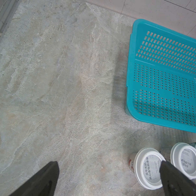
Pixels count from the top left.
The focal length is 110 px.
fingertip advance needed to reach the teal basket @ (x=128, y=81)	6 in.
lateral correction for the teal basket @ (x=128, y=81)	Right.
